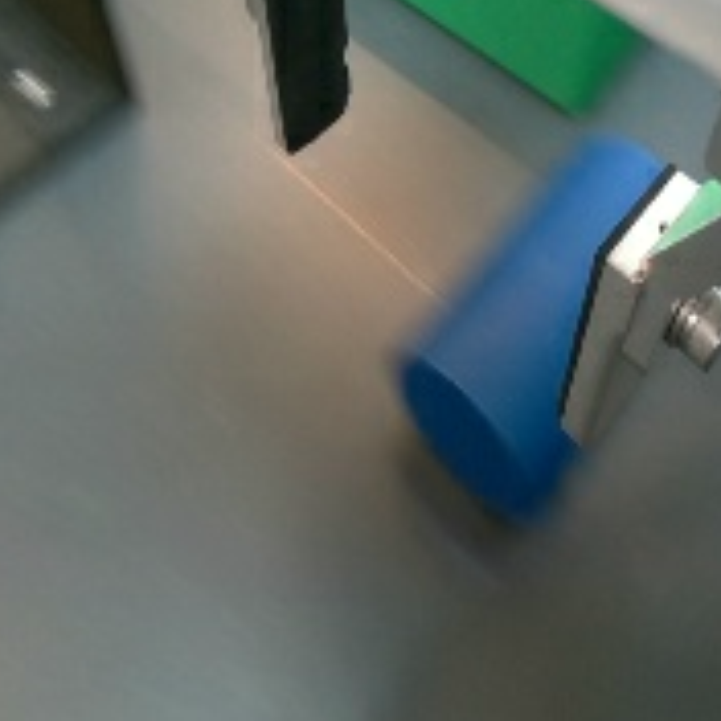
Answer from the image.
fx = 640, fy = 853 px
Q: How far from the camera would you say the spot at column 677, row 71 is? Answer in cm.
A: That's 28.5 centimetres.
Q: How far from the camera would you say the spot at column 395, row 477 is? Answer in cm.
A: That's 19.9 centimetres.
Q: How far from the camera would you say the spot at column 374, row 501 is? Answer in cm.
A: That's 19.5 centimetres.
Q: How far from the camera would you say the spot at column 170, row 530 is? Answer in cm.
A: That's 19.4 centimetres.
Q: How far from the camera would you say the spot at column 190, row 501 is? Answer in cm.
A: That's 19.8 centimetres.
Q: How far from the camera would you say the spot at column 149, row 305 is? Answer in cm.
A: That's 23.2 centimetres.
